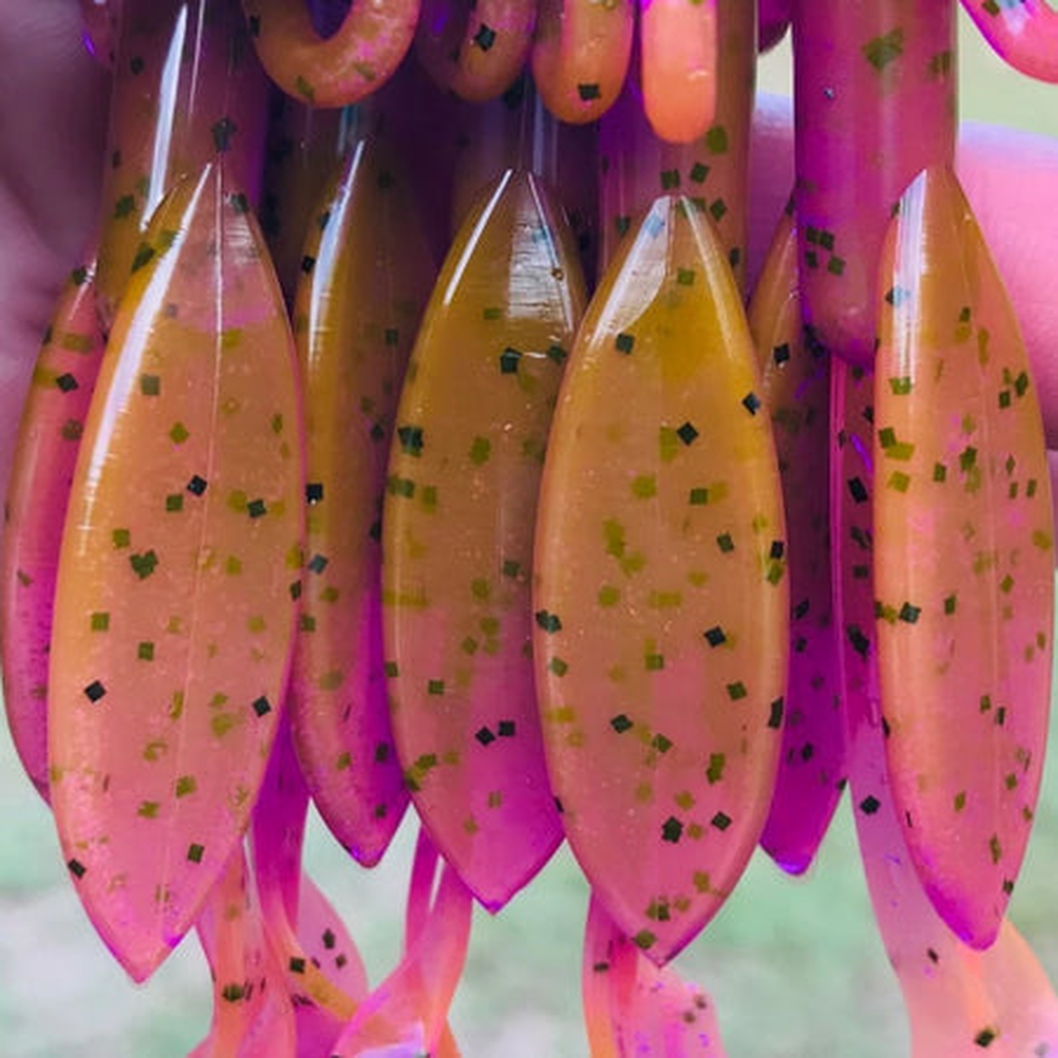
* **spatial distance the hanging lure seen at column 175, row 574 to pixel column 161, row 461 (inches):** 0.2
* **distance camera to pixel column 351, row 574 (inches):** 4.0
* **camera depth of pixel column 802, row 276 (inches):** 3.9
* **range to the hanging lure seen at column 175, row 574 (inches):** 3.8
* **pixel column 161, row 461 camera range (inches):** 3.8
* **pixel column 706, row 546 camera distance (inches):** 3.8
